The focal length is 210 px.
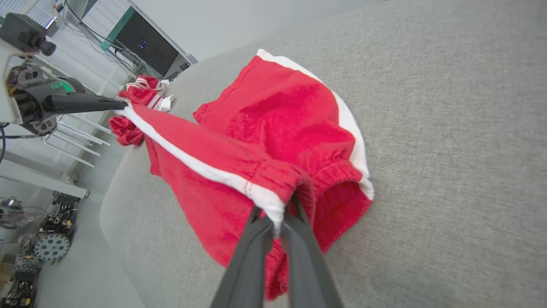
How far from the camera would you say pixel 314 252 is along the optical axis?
0.06m

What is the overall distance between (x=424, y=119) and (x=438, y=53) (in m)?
0.07

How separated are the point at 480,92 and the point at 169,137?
0.23 metres

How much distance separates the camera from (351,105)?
19.4 cm

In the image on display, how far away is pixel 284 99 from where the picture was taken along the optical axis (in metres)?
0.22

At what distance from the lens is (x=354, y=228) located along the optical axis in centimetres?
14.9

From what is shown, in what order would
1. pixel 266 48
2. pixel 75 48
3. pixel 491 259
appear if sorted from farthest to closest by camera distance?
pixel 75 48
pixel 266 48
pixel 491 259

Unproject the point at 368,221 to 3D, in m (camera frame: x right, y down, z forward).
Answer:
(0.065, 0.035, 0.144)

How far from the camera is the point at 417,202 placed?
0.435ft

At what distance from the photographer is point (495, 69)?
14.2 cm

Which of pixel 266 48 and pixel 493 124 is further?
pixel 266 48

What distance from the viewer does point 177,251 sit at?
9.93 inches

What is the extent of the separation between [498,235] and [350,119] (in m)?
0.12

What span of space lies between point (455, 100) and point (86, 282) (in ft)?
6.22

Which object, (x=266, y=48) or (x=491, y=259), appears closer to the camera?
(x=491, y=259)

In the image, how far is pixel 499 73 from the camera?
0.14 m

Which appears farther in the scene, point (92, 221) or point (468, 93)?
point (92, 221)

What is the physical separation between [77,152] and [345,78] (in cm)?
286.1

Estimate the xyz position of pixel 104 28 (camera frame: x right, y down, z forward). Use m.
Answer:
(-1.781, -1.503, 2.128)

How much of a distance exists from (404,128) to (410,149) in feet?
0.06

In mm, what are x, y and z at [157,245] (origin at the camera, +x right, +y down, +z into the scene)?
(-157, 101, 282)

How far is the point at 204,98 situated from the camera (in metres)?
0.39

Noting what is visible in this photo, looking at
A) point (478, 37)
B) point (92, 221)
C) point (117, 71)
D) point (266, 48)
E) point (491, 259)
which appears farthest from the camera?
point (117, 71)
